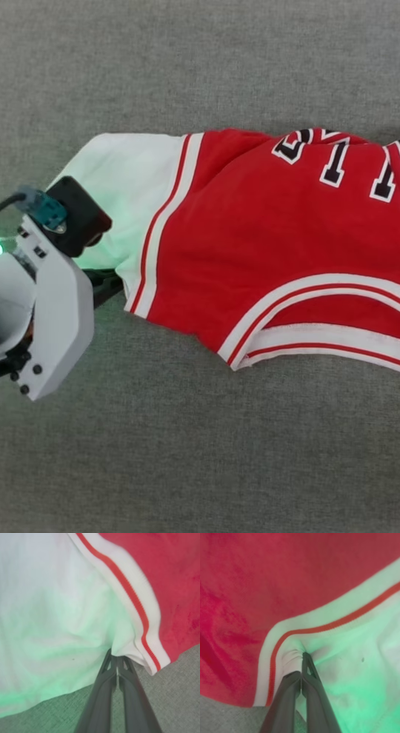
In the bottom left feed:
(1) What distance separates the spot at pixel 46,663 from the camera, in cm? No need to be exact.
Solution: around 10 cm
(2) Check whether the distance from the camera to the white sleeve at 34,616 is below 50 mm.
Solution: no
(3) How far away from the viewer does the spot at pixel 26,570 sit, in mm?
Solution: around 101 mm
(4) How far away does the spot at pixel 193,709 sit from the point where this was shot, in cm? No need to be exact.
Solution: around 10 cm
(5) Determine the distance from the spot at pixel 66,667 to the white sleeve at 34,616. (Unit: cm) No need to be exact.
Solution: around 4 cm
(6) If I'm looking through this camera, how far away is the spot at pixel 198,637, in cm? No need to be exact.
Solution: around 10 cm
